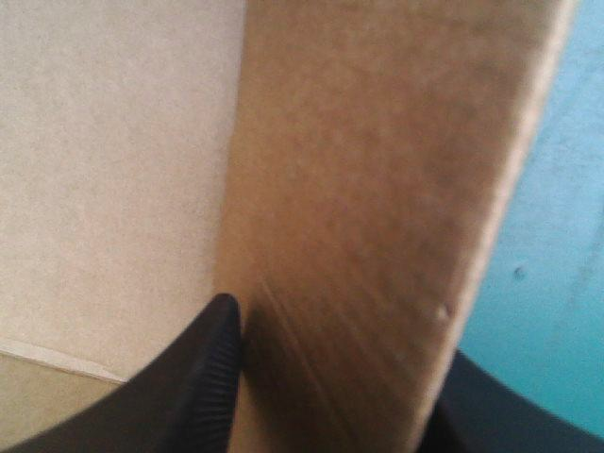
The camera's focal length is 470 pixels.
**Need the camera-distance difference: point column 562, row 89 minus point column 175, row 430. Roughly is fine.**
around 8 cm

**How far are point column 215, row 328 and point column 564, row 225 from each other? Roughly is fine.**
around 13 cm

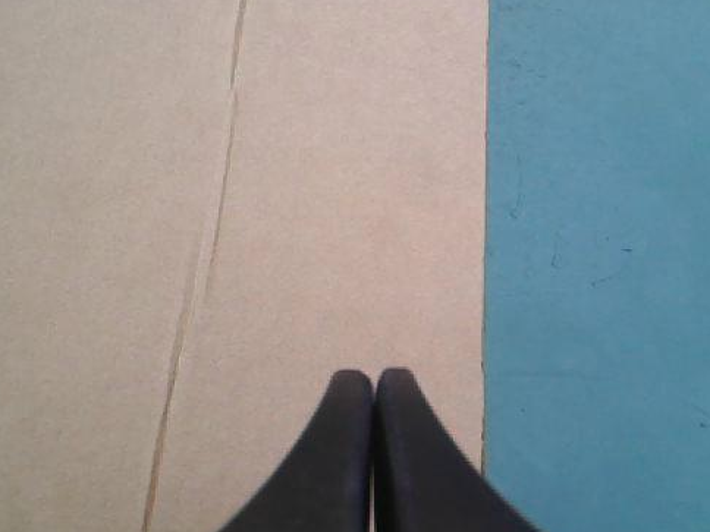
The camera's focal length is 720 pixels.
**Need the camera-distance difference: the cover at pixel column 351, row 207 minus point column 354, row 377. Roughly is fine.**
around 15 cm

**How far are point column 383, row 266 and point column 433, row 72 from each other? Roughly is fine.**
around 9 cm

